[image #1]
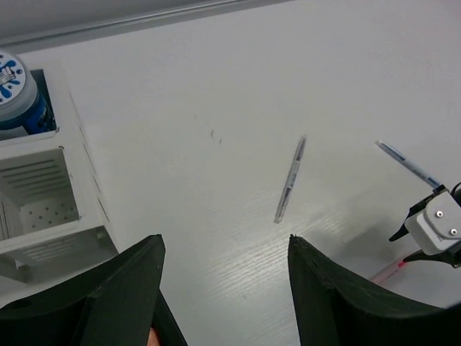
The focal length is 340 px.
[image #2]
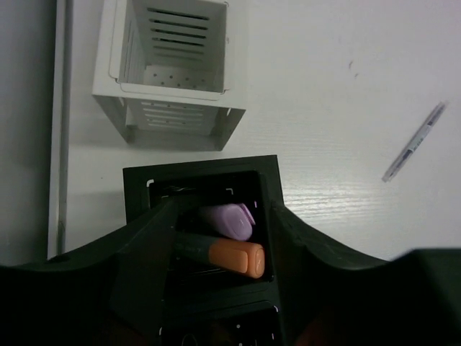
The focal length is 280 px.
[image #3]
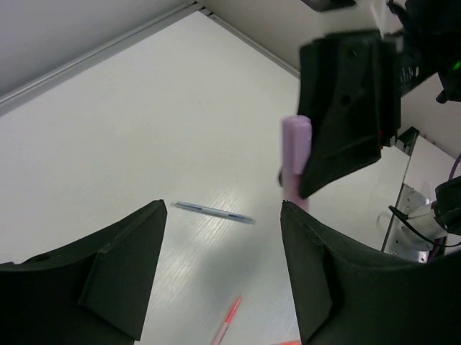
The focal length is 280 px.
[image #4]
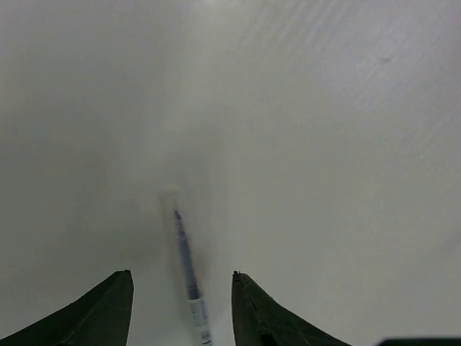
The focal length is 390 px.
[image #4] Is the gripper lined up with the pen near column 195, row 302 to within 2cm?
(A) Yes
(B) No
B
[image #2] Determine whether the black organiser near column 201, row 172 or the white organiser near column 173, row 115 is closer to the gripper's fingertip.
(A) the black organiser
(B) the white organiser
A
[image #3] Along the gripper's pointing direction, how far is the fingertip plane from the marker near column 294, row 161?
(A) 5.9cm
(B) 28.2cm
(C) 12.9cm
A
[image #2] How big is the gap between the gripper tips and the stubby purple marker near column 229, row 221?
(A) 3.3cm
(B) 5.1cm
B
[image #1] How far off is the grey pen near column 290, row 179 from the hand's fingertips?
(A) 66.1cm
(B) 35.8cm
B
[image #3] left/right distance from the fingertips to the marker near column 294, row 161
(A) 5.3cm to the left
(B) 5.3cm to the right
B
